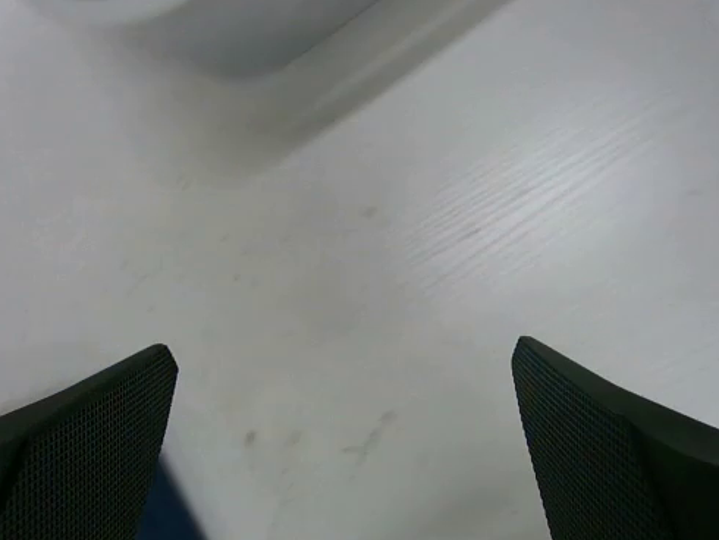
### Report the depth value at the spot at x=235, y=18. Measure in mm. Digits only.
311

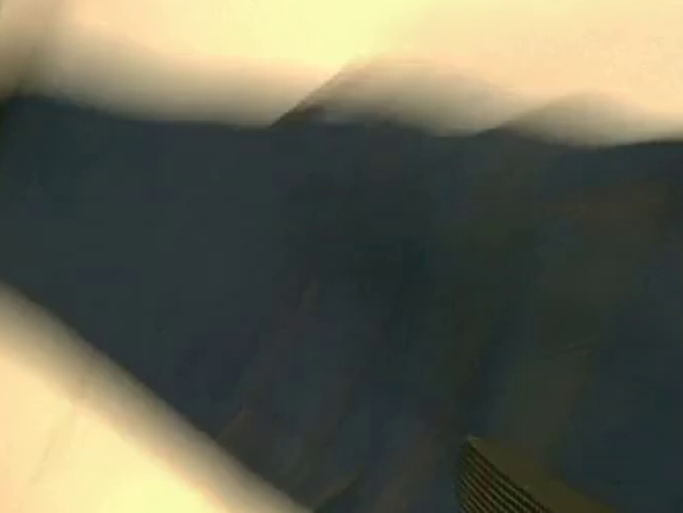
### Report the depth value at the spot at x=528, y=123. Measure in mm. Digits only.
356

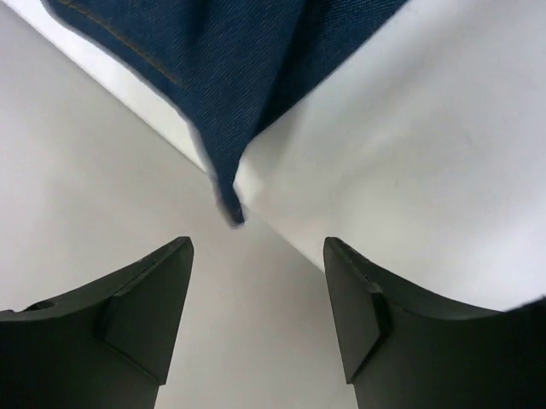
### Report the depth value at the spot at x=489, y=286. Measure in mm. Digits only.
167

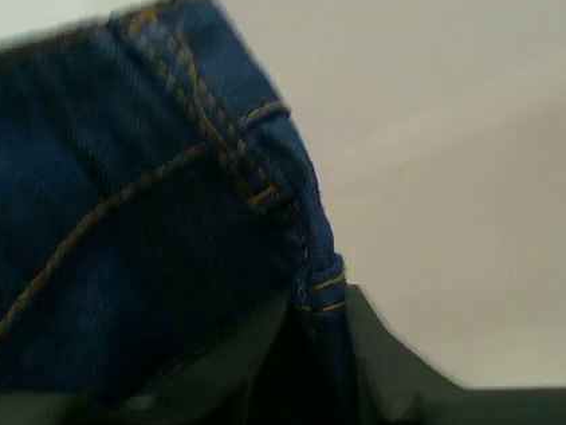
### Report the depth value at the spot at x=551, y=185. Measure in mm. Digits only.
559

